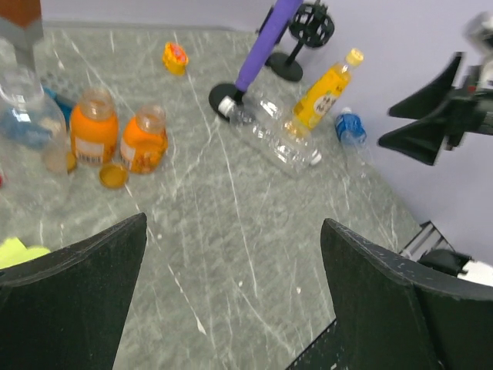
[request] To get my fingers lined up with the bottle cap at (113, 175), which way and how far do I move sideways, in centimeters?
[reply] About 19.9 centimeters left.
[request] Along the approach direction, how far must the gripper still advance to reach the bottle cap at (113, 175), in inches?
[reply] I'd say 8.8 inches.
